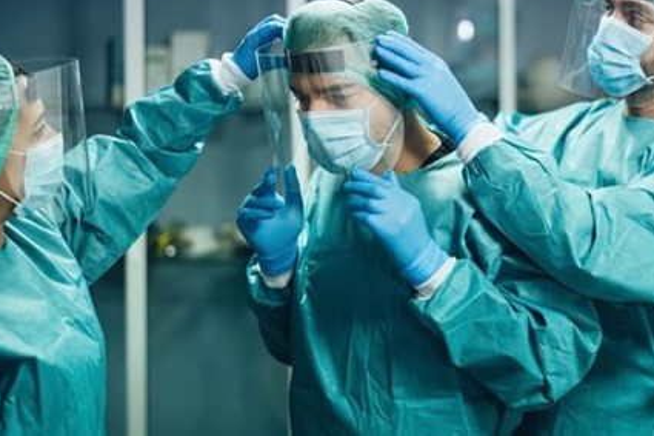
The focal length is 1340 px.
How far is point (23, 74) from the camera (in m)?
1.86
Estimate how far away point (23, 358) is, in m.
1.79
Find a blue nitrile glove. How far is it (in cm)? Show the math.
Location: (394, 224)
Edge pixels: (354, 170), (433, 275)
Size in the image = √((433 − 354)² + (275 − 170)²) = 131 px
Actual size ≈ 17.9 cm
Depth = focal length × actual size / size in the image = 1340 × 17.9 / 131 = 183.1 cm
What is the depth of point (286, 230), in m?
2.01
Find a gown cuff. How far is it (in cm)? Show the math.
Location: (477, 140)
Edge pixels: (459, 156), (496, 127)
Size in the image = √((496 − 459)² + (156 − 127)²) = 47 px
Actual size ≈ 6.5 cm
Depth = focal length × actual size / size in the image = 1340 × 6.5 / 47 = 185.3 cm
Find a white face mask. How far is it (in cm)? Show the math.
Location: (343, 139)
Edge pixels: (303, 131), (387, 147)
Size in the image = √((387 − 303)² + (147 − 131)²) = 86 px
Actual size ≈ 12.0 cm
Depth = focal length × actual size / size in the image = 1340 × 12.0 / 86 = 187.0 cm
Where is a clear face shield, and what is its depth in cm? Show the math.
Location: (48, 140)
Edge pixels: (42, 211), (54, 59)
Size in the image = √((54 − 42)² + (211 − 59)²) = 152 px
Actual size ≈ 21.5 cm
Depth = focal length × actual size / size in the image = 1340 × 21.5 / 152 = 189.5 cm
